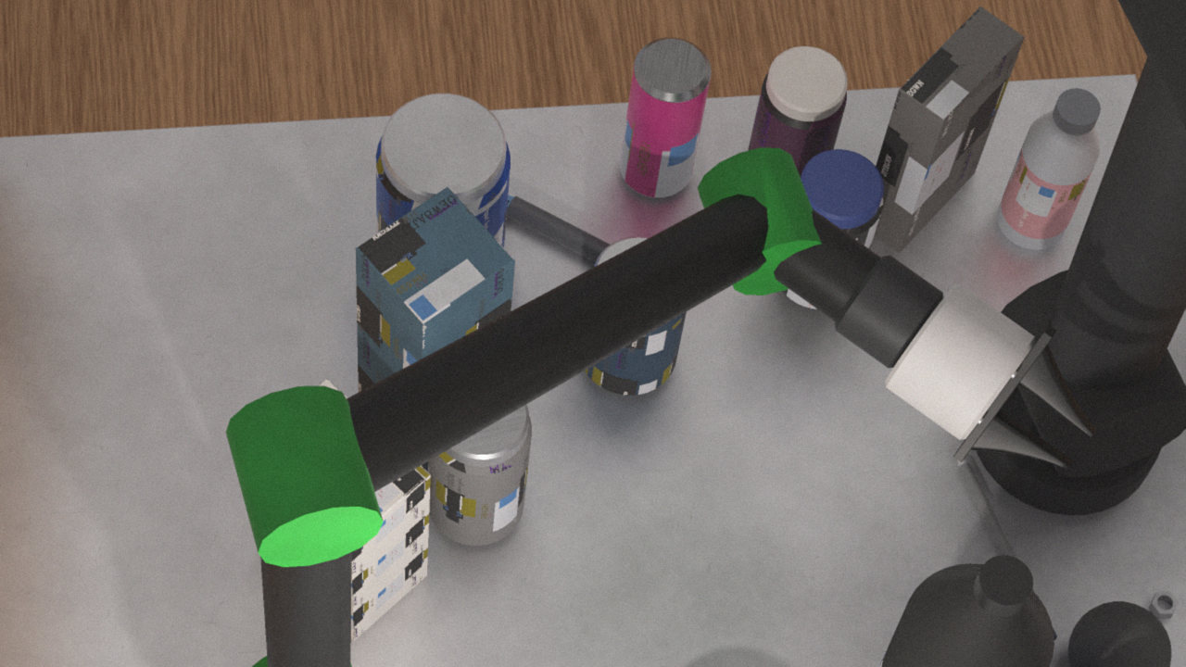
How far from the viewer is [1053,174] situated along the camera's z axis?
1847 millimetres

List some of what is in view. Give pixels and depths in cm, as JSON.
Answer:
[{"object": "box", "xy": [942, 124], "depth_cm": 177.4}, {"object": "can", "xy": [664, 117], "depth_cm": 183.5}]

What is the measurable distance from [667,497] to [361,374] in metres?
0.223

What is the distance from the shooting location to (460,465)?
1.690 metres

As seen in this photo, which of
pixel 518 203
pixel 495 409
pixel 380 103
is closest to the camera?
pixel 495 409

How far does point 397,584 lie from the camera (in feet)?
5.715

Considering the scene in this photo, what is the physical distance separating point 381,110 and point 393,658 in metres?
1.319

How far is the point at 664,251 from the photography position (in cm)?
149.1

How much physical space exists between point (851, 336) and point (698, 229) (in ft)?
0.400

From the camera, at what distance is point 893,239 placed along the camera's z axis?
1915 mm

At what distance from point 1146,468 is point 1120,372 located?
0.461ft

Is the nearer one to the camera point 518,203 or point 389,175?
point 389,175

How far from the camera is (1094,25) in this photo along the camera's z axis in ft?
10.189

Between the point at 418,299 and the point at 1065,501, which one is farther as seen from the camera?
the point at 1065,501

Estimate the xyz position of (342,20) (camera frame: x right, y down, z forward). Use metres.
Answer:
(-0.284, -0.355, 3.037)

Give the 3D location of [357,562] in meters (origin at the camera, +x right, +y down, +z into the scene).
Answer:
(-0.145, 0.141, 1.650)

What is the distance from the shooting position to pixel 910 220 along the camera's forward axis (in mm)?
1884

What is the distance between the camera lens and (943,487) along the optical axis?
1.838 m
